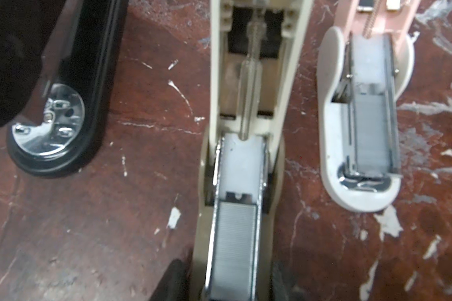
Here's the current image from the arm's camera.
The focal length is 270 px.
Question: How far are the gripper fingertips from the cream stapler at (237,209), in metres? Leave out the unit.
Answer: 0.024

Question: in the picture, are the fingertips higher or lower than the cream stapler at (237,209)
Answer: lower

